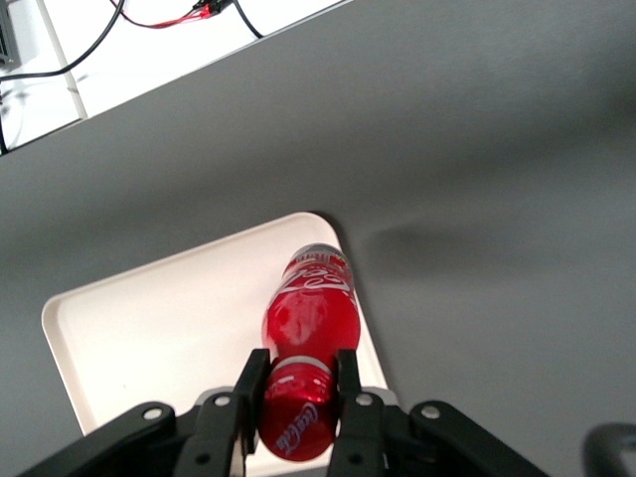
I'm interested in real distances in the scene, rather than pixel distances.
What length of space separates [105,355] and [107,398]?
0.054 metres

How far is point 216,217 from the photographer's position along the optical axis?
15.78 inches

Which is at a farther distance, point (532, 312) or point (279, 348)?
point (532, 312)

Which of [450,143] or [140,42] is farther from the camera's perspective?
[140,42]

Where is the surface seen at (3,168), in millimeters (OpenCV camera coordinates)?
(-370, -82, 440)

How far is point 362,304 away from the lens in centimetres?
38.2

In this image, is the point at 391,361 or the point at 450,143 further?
the point at 391,361

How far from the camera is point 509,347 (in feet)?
1.187

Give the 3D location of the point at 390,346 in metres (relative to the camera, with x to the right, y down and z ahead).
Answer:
(0.067, 0.107, 0.380)

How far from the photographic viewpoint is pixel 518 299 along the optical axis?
0.356m

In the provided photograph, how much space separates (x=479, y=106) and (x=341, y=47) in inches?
5.52

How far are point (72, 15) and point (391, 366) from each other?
0.526 meters

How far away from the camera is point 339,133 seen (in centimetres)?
37.1

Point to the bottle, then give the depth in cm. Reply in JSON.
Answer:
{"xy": [309, 309], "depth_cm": 16.4}

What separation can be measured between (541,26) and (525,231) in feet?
0.587

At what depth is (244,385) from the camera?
12.2 centimetres

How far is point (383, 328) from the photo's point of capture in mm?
380

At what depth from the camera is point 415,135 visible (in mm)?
358
